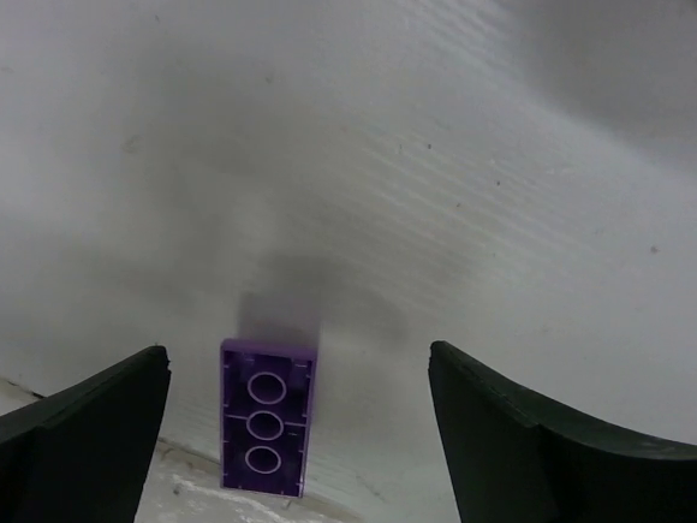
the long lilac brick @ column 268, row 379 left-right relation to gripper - left
